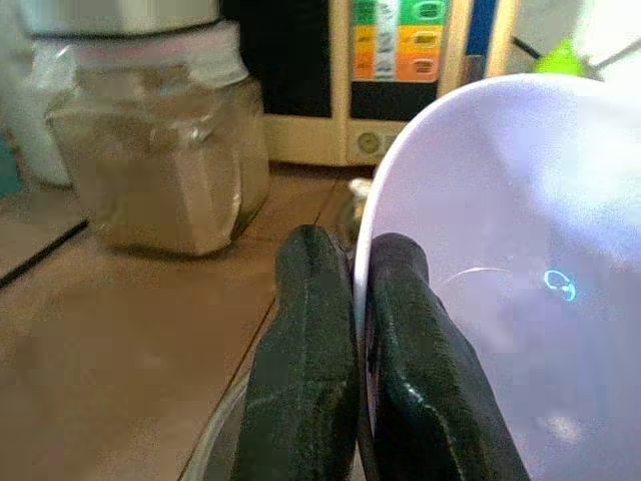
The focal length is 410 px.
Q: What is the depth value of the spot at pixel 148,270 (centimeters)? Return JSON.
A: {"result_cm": 28.9}
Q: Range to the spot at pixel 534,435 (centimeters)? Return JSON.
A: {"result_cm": 12.9}
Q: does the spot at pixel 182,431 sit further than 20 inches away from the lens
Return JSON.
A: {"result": false}
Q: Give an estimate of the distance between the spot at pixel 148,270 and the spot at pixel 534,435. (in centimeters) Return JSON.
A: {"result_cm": 25.4}
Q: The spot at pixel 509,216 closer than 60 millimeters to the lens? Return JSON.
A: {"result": false}
